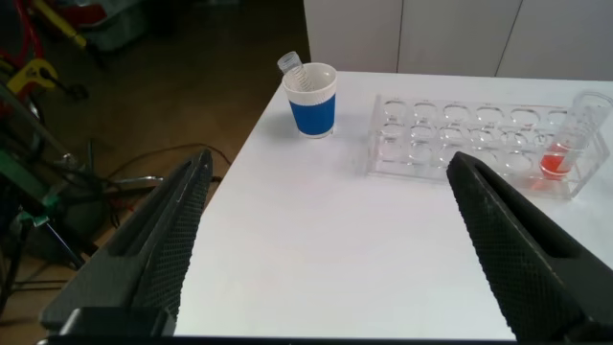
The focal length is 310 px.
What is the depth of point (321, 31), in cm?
115.9
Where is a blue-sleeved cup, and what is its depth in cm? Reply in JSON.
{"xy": [311, 103], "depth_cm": 42.8}
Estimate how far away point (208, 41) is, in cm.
262.2
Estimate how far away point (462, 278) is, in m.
0.314
